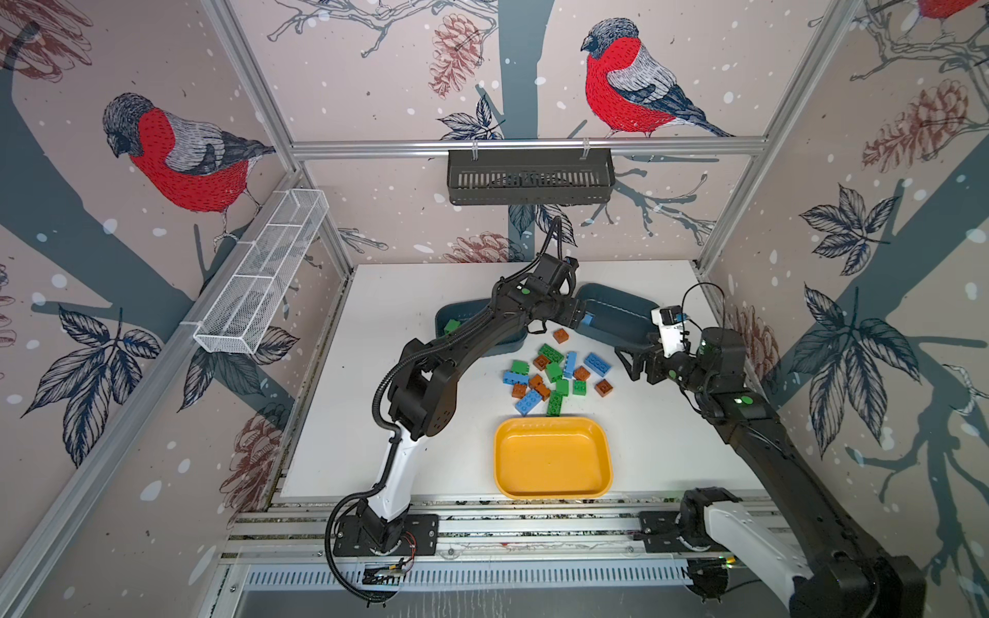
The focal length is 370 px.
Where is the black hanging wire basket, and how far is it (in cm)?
(502, 176), 110.2 cm
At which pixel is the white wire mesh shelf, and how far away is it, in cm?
(242, 310), 73.2 cm
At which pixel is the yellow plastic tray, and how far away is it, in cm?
(536, 457), 84.5 cm
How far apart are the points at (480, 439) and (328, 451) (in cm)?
34.9
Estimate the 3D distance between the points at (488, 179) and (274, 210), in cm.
55.8
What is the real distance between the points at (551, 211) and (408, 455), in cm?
82.2
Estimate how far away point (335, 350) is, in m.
1.050
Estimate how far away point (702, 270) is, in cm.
128.5
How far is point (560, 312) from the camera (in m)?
0.816
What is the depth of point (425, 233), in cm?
120.7
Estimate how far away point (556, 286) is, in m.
0.742
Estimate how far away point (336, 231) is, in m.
1.183
